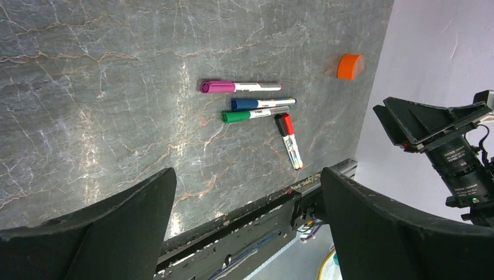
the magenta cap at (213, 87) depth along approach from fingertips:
13.0 centimetres
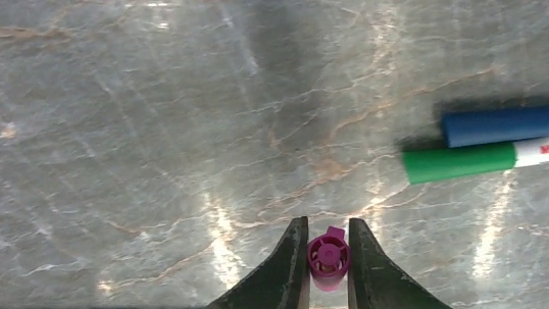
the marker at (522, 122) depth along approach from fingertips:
2.9 centimetres
